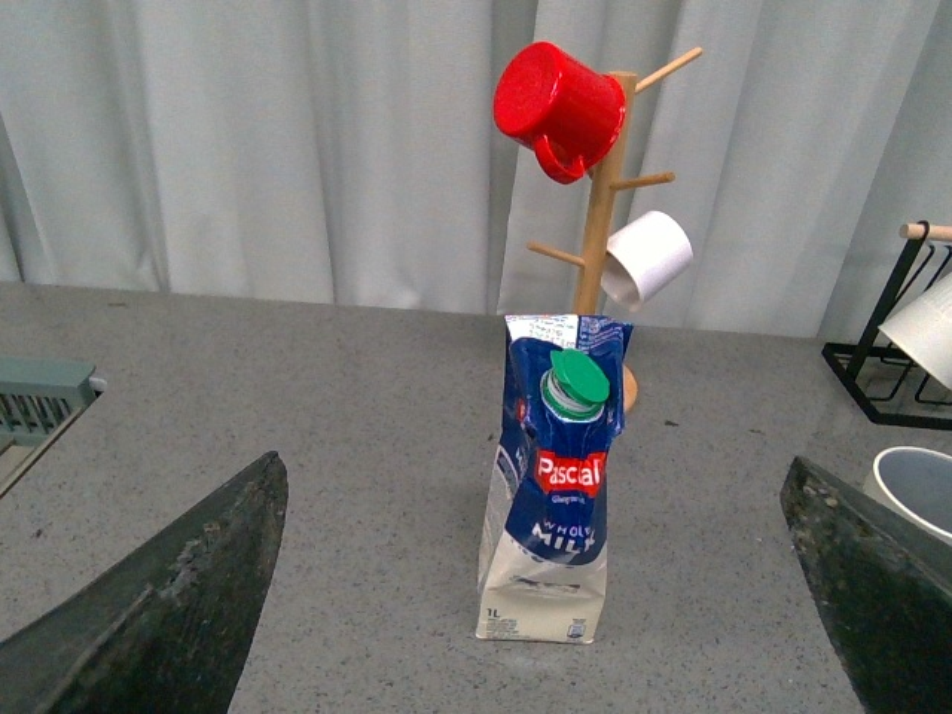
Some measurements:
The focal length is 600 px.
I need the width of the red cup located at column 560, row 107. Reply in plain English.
That'd be about 9.4 centimetres.

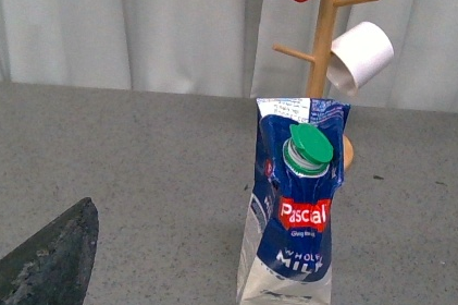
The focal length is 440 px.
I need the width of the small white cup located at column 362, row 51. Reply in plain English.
That'd be about 6.1 centimetres.

